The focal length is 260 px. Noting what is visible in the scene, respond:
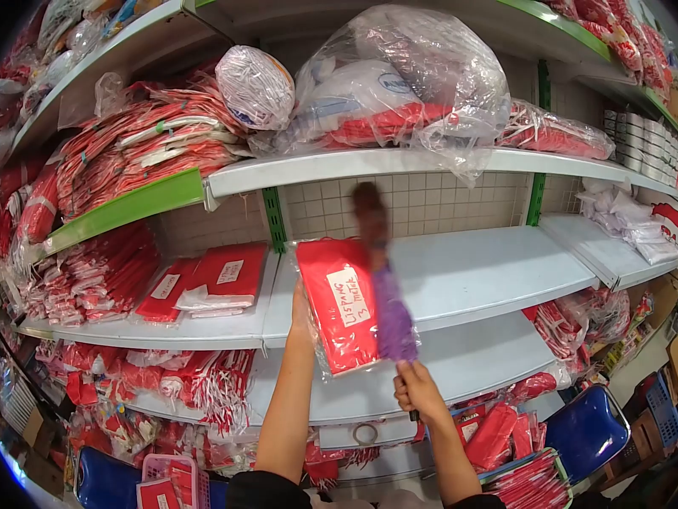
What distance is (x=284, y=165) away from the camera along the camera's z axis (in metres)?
0.304

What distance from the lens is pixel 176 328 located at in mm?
485

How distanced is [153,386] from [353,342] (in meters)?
0.752

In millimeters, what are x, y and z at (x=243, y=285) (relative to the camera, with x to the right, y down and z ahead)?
(-208, 66, 540)

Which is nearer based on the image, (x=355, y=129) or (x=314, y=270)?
(x=355, y=129)

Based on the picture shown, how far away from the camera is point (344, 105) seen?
0.914 feet

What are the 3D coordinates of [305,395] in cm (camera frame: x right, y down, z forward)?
(-5.5, 22.2, 36.8)

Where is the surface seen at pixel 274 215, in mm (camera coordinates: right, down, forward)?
(-179, -108, 698)

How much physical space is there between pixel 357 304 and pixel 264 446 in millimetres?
295

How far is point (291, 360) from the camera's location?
0.392m

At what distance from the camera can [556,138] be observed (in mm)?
325

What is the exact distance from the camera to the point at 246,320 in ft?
1.660

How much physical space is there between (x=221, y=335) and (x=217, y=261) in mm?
235

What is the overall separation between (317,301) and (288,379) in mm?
144

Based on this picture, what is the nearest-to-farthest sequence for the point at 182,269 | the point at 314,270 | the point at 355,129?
the point at 355,129, the point at 314,270, the point at 182,269

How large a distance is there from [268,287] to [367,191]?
12.51 inches

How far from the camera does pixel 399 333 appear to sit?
1.315ft

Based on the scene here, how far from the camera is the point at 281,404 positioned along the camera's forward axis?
0.338 metres

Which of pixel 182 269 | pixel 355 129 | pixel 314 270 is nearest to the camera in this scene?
pixel 355 129

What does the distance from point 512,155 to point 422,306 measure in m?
0.330

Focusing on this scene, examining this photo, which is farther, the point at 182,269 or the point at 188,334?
the point at 182,269

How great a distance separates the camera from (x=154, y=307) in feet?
1.732
